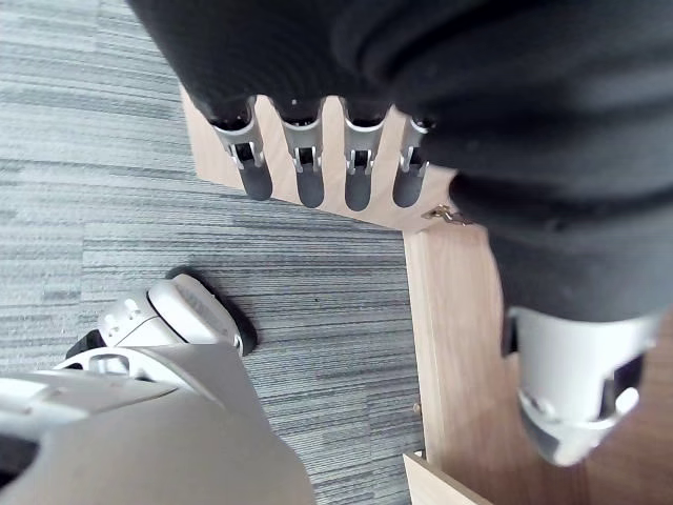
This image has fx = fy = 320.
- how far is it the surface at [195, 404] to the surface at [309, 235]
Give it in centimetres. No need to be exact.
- About 52 cm
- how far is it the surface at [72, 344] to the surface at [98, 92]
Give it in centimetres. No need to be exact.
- About 43 cm
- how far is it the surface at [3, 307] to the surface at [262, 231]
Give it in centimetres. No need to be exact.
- About 39 cm
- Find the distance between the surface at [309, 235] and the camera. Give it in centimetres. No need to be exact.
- About 64 cm
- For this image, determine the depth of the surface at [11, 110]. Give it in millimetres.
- About 504 mm
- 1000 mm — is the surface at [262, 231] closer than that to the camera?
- Yes
